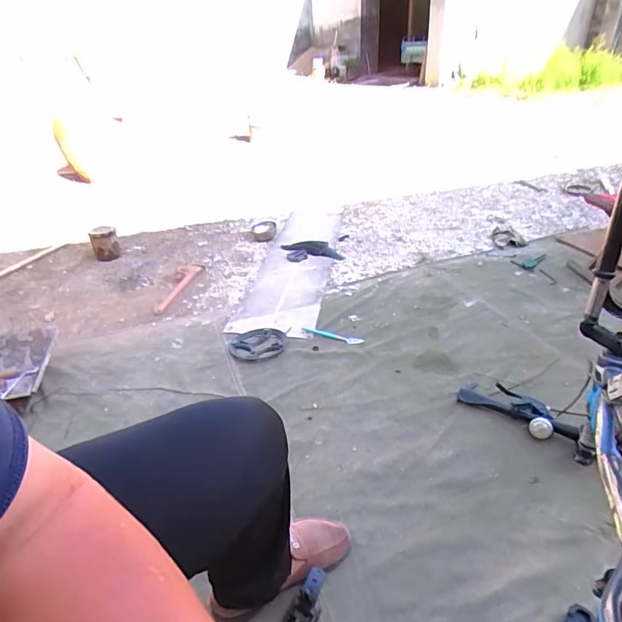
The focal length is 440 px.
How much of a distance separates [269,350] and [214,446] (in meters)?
0.880

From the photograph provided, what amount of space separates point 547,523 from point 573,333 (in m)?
0.650

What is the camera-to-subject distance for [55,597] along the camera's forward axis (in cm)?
21.4

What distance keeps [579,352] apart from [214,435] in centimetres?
114.3

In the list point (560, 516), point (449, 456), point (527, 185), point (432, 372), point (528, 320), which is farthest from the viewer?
point (527, 185)

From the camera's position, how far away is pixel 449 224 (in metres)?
2.020

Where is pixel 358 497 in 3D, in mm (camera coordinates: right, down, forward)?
(95, 375, 887)

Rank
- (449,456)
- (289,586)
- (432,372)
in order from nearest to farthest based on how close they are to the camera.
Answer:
(289,586)
(449,456)
(432,372)

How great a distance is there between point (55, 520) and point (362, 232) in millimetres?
1867

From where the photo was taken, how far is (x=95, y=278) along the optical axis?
185.2 centimetres

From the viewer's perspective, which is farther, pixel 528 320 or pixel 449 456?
pixel 528 320

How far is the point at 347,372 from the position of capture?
3.973 feet

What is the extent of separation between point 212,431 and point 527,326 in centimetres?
118.2

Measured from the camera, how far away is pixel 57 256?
211.8 centimetres

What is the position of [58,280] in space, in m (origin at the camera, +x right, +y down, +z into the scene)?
(-1.077, -0.130, 1.888)

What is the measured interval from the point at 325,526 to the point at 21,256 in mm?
1982

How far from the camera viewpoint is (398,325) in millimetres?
1396

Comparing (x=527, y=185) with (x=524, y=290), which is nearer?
(x=524, y=290)

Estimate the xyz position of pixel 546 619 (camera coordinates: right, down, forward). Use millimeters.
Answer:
(375, 490, 702)

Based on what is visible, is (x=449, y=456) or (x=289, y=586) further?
(x=449, y=456)

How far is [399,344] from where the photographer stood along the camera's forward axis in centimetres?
130.7

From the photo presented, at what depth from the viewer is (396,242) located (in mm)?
1895

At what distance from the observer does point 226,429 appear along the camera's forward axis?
0.433 meters
